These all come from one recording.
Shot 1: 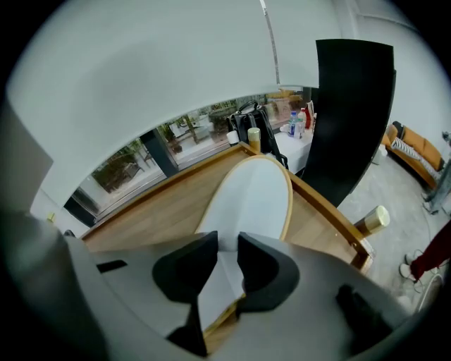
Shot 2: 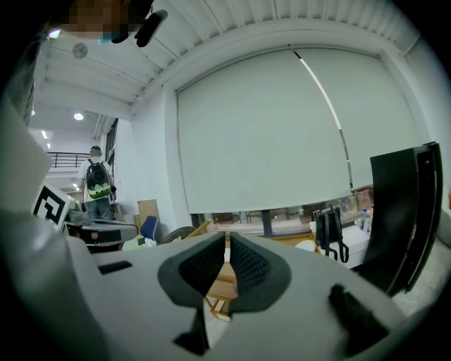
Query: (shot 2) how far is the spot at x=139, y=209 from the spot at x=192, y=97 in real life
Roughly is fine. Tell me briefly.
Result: 190 cm
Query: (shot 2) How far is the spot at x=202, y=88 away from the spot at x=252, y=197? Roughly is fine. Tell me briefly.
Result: Just about 152 cm.
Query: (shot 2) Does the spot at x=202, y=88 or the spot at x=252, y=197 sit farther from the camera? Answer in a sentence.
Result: The spot at x=202, y=88 is the more distant one.
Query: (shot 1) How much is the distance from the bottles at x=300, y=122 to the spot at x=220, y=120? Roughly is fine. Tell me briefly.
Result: Roughly 66 cm.
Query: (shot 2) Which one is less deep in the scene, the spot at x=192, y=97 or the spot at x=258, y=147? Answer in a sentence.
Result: The nearer one is the spot at x=258, y=147.
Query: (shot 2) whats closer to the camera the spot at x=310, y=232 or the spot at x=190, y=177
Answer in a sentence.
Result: The spot at x=310, y=232 is closer to the camera.
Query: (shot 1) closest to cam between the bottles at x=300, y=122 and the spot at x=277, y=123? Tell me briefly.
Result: Looks like the bottles at x=300, y=122.
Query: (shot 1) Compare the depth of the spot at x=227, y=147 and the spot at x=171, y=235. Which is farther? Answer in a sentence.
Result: The farther one is the spot at x=227, y=147.
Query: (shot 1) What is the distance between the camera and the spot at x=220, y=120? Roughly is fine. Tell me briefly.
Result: Roughly 83 cm.
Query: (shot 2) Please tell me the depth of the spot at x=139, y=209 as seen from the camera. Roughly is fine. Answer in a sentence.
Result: It's 142 cm away.
